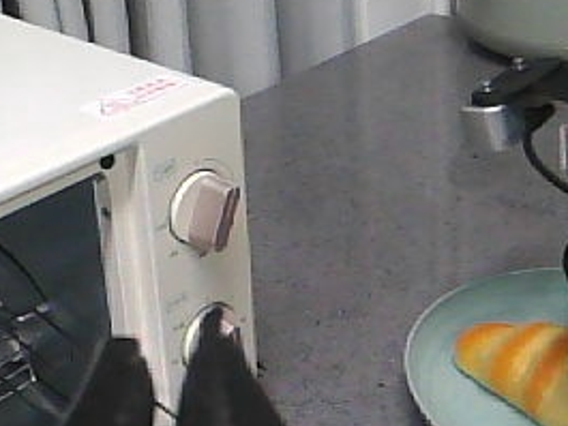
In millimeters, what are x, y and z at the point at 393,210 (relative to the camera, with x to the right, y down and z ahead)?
(77, -2, 771)

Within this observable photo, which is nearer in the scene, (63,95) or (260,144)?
(63,95)

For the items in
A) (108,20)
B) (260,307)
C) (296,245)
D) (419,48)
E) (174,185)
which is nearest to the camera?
(174,185)

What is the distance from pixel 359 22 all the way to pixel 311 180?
32.2 centimetres

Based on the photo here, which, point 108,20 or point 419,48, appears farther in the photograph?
point 419,48

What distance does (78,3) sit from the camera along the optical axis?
0.826 metres

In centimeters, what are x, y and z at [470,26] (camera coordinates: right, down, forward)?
(18.1, -18.3, 104.8)

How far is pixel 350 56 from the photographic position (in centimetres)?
103.2

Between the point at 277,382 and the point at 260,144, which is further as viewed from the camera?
the point at 260,144

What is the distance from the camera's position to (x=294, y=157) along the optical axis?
84.9cm

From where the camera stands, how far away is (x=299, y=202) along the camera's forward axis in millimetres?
788

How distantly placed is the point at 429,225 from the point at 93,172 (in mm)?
359

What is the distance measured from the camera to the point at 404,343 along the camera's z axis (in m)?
0.641

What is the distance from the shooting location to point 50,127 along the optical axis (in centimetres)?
45.5

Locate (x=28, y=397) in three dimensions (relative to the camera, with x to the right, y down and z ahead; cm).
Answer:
(-13.8, 10.0, 57.2)

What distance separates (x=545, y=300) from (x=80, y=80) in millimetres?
308

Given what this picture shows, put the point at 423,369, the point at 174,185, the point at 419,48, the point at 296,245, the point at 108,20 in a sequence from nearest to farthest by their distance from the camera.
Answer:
1. the point at 174,185
2. the point at 423,369
3. the point at 296,245
4. the point at 108,20
5. the point at 419,48

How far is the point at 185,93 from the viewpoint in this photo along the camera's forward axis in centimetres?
48.3

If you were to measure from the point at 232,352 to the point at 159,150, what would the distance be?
36.0 cm

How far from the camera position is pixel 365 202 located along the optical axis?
784 mm

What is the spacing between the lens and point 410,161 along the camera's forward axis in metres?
0.837

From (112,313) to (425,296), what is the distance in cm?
25.4

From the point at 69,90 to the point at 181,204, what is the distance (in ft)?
0.256
